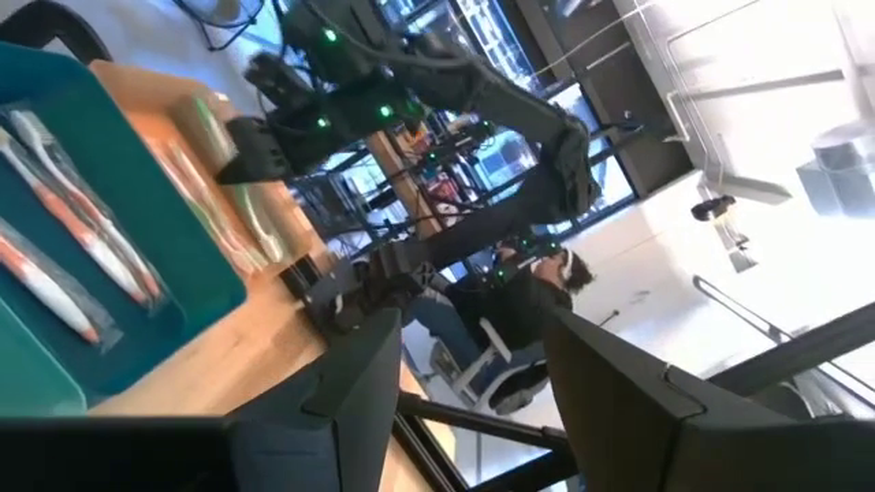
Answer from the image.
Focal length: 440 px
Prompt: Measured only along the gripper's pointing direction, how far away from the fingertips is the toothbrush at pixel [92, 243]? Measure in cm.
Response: approx. 24.5 centimeters

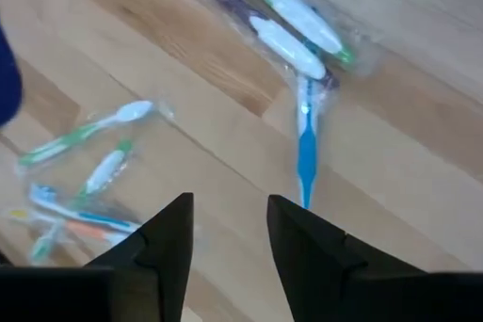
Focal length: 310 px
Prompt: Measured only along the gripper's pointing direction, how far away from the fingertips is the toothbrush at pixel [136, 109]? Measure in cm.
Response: approx. 16.0 centimeters

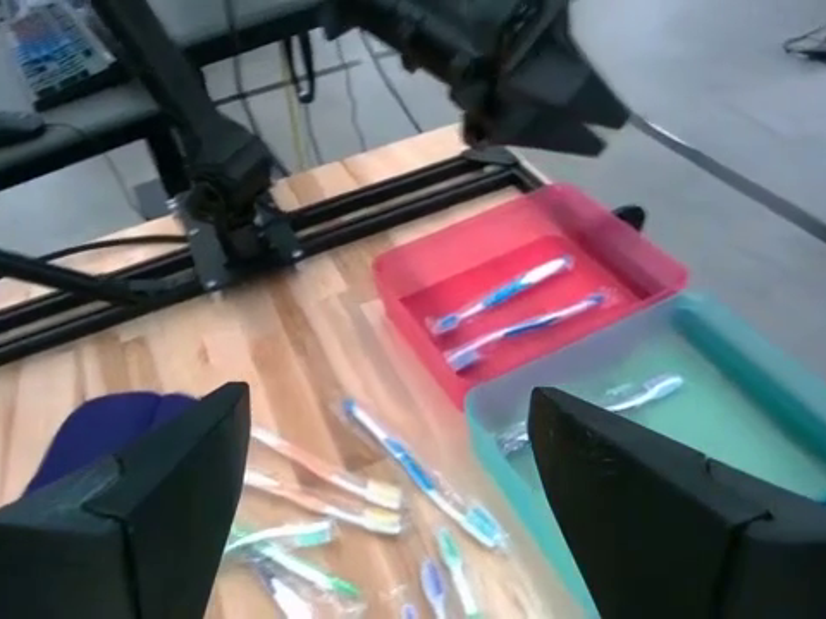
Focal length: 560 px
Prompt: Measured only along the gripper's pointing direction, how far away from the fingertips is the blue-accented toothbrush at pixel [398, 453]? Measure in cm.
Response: approx. 32.5 centimeters

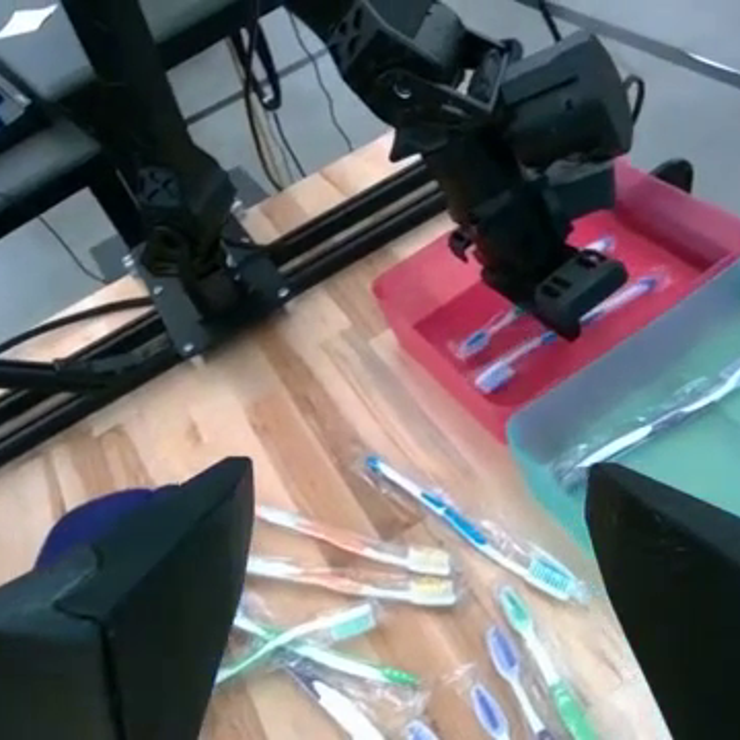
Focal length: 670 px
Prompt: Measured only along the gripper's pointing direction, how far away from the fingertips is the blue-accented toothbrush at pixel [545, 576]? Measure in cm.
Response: approx. 27.2 centimeters

